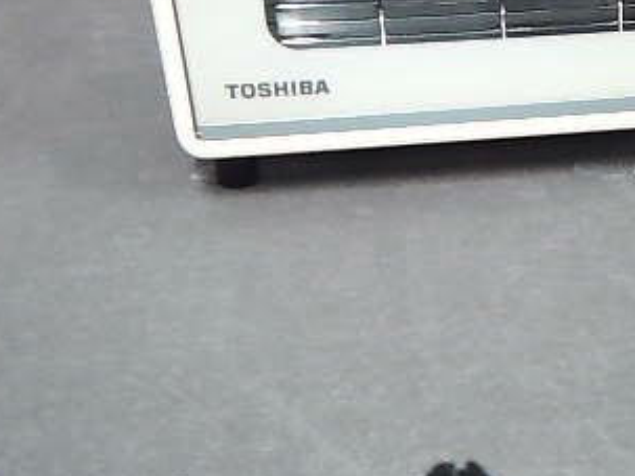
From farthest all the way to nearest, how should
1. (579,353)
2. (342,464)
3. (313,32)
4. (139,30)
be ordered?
1. (139,30)
2. (313,32)
3. (579,353)
4. (342,464)

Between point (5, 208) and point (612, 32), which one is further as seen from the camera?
point (5, 208)

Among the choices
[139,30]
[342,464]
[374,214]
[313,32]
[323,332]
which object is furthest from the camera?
[139,30]

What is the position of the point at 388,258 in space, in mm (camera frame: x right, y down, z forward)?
(29, 8, 386)

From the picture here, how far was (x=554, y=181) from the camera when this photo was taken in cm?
43.1

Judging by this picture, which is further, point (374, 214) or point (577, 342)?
point (374, 214)

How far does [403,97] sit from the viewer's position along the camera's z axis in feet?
1.332

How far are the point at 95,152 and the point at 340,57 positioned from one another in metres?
0.151

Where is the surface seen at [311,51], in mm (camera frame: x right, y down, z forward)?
(-2, -75, 393)

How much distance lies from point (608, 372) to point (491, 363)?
41 mm

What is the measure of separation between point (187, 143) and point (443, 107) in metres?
0.108

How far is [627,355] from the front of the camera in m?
0.321

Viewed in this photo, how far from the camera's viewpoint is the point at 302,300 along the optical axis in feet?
1.202

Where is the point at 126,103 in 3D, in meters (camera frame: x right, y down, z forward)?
(-0.099, -0.070, 0.533)

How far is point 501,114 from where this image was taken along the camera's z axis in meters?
0.409

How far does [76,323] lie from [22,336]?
0.73 inches

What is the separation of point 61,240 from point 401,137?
147mm

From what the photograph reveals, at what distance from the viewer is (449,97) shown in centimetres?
40.7

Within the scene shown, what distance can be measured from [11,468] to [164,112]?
258 mm

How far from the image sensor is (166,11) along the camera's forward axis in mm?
381

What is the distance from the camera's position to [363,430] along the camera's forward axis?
0.302m

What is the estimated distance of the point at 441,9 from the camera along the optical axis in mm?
389
